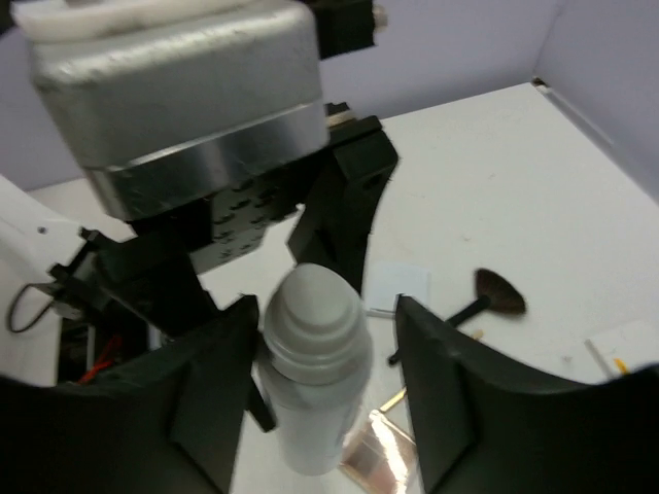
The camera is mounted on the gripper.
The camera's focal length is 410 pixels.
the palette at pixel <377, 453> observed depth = 41.1 centimetres
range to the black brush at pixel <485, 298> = 49.4 centimetres
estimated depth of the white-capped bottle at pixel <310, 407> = 13.6 centimetres
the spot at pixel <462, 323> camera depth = 48.7 centimetres
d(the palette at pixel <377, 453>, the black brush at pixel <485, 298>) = 22.0 centimetres
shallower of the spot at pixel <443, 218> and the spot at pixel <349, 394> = the spot at pixel <349, 394>
